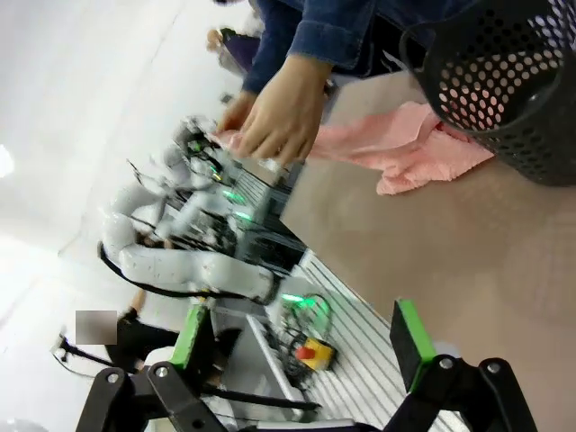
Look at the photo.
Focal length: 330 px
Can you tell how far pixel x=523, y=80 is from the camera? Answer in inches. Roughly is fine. 16 in or so.
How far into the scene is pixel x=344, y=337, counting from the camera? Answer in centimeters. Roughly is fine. Around 88 cm.
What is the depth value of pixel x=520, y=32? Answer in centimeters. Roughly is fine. Around 33 cm.
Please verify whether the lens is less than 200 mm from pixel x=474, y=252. Nope
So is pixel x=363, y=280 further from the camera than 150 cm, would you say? Nope
